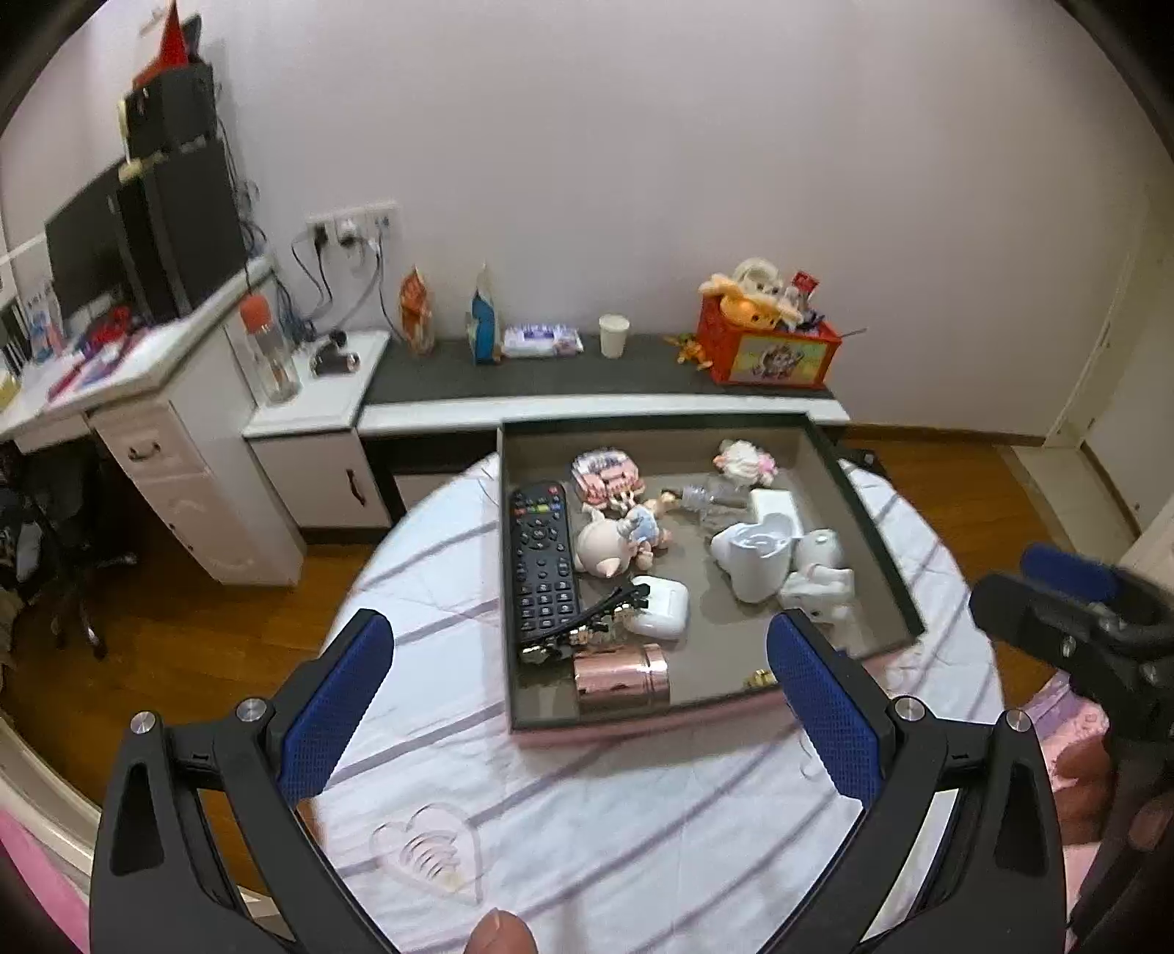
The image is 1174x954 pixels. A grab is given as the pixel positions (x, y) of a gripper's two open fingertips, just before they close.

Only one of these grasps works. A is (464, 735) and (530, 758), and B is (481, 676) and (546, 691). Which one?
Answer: B

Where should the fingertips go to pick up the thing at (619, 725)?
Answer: [[587, 693], [594, 769]]

